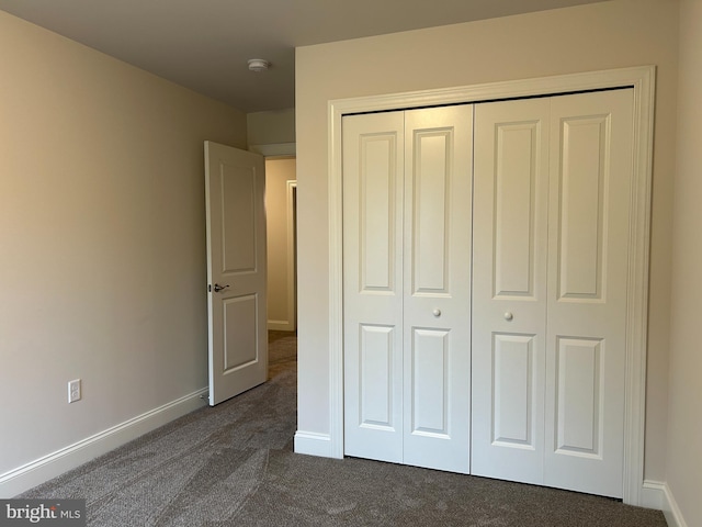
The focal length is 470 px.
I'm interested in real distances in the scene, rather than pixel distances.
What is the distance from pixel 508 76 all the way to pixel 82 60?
2356mm

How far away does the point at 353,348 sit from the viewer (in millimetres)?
2662

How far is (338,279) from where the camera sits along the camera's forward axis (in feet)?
8.67

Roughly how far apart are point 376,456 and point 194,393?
1643 millimetres

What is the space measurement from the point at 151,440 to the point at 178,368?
58 centimetres

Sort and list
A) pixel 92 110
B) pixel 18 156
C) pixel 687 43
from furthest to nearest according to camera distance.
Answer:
pixel 92 110 > pixel 18 156 > pixel 687 43

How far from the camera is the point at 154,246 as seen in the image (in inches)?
125

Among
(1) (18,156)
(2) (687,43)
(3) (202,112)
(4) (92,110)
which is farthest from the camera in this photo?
(3) (202,112)

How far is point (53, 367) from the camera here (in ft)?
8.25

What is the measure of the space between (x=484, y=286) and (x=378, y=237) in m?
0.62

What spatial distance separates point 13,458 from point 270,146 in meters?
2.85

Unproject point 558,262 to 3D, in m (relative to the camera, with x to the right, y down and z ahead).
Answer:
(1.02, 0.00, 2.29)

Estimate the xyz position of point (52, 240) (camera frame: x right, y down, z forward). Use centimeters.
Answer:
(-160, -12, 249)

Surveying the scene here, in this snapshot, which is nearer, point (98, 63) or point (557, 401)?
point (557, 401)

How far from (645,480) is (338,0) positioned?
104 inches

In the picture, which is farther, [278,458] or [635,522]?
[278,458]

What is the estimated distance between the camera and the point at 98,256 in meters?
2.77

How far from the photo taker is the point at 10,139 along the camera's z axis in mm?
2291

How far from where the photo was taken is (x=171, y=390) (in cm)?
336

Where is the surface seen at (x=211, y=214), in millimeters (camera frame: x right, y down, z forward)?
(-1044, -364, 3484)

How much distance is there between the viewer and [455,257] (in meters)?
2.45

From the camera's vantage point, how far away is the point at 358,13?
7.40 ft
